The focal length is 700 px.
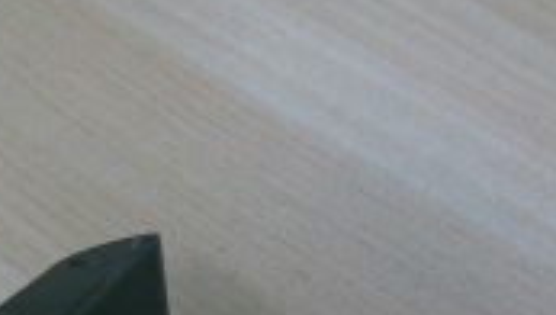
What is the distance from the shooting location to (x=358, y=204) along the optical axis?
10.9cm

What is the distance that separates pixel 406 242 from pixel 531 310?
0.021m

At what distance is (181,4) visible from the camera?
0.138 meters

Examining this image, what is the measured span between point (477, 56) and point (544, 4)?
0.018 metres

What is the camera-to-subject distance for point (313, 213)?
10.9 centimetres

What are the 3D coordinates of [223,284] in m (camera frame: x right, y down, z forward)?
(-0.008, 0.019, 0.106)

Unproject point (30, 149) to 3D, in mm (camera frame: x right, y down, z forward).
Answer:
(-39, -1, 125)

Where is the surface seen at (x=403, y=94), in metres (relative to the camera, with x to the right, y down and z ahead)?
(0.021, -0.011, 0.118)

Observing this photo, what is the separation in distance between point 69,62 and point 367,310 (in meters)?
0.071

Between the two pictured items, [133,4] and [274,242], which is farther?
[133,4]

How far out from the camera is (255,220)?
0.363ft

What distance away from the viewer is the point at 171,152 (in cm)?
12.0

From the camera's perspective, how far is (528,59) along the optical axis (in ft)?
0.386

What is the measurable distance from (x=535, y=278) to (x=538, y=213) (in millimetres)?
11

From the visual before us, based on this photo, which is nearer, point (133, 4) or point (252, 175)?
point (252, 175)

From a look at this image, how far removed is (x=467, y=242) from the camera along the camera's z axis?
0.334ft

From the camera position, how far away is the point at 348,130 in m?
0.116

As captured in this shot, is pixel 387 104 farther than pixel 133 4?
No

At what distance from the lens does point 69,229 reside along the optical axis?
0.116m
